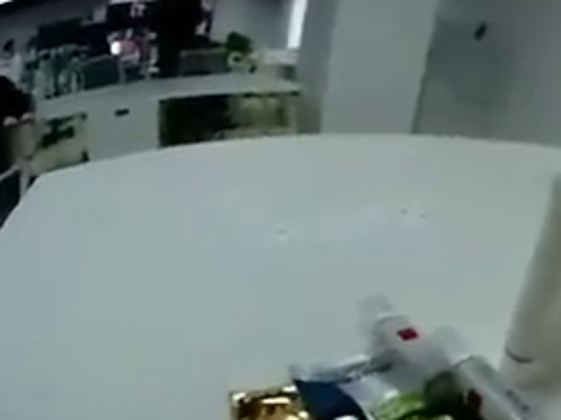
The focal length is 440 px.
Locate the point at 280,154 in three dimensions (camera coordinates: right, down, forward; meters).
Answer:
(-0.005, -0.123, 0.980)

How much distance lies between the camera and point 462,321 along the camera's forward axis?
0.391m

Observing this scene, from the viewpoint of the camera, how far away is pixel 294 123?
3211 mm

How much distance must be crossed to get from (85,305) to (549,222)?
1.481 feet

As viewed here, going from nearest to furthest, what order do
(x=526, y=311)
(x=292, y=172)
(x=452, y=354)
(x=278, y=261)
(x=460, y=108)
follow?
(x=526, y=311) < (x=452, y=354) < (x=278, y=261) < (x=292, y=172) < (x=460, y=108)

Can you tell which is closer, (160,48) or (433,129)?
(433,129)

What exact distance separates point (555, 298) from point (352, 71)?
2.722 meters

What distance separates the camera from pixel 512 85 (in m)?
2.716

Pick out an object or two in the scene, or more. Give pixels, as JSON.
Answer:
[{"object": "small clear bottle", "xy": [417, 342]}]

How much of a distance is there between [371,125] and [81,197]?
2.502m

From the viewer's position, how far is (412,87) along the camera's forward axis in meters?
2.987

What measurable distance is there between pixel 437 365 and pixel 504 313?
6.27 inches

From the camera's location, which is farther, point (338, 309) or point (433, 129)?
point (433, 129)

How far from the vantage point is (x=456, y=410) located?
10.97 inches

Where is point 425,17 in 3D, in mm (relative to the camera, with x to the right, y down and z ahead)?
(854, -1372, 2737)

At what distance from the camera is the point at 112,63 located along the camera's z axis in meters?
3.753

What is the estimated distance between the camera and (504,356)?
12.00 inches

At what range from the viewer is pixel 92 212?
707 mm
